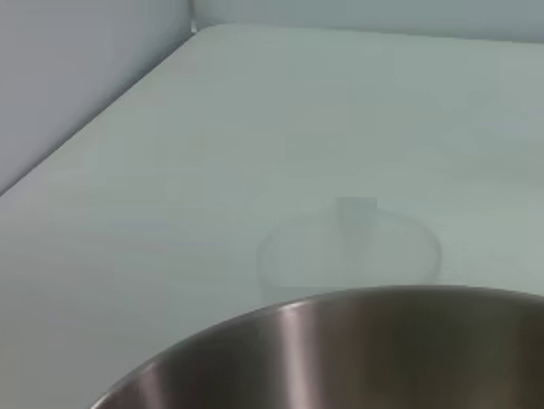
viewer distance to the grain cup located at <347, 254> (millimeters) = 574
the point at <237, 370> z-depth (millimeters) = 386
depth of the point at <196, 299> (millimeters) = 547
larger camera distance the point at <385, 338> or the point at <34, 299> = point at <34, 299>
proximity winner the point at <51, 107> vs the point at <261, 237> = point at <261, 237>
